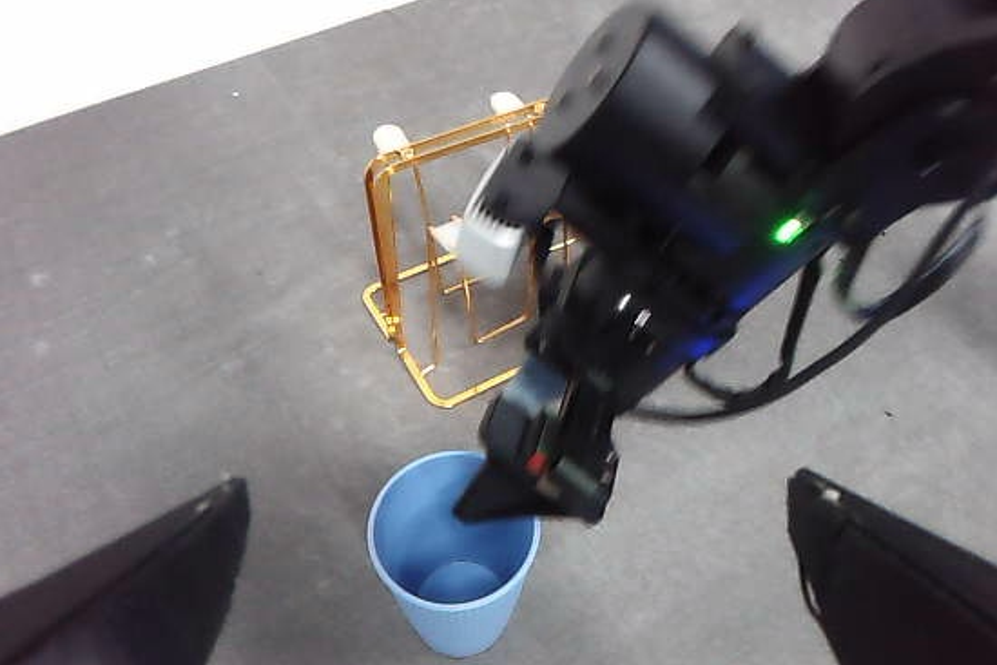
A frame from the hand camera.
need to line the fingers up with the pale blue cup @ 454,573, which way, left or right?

left

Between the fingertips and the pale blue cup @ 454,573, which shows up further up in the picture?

the fingertips

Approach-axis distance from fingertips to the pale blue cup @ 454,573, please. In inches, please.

11.8

